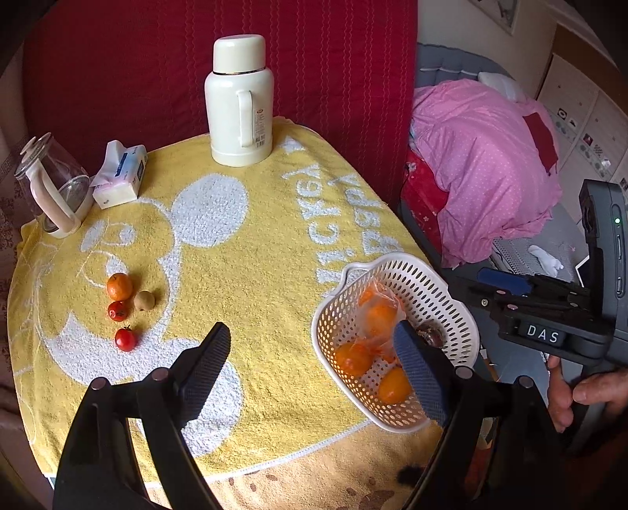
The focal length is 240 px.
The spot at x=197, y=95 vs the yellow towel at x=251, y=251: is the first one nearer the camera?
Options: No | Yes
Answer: No
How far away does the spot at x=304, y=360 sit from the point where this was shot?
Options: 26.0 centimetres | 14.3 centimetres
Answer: 26.0 centimetres
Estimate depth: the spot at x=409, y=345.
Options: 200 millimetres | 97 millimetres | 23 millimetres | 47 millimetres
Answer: 97 millimetres
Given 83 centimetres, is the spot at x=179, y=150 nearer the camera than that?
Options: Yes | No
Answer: Yes
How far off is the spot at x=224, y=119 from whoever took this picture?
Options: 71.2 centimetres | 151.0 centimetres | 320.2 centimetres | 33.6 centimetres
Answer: 33.6 centimetres
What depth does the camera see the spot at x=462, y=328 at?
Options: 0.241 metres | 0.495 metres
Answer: 0.241 metres
